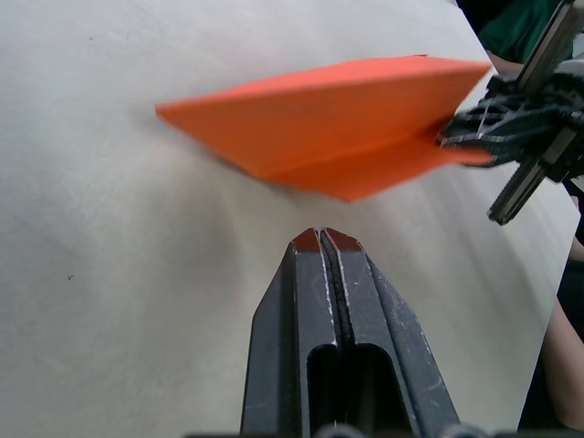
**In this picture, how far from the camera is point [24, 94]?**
That's 0.119 metres.

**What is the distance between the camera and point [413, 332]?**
It's 0.063 metres away.

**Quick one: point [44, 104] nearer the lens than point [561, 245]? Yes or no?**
Yes

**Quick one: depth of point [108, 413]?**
Somewhere near 0.099 metres.

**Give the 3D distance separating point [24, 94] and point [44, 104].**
Looks like 0.006 metres.

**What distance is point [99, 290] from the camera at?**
0.108 metres.

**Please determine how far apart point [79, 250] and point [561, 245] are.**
Roughly 0.466 metres in a straight line.

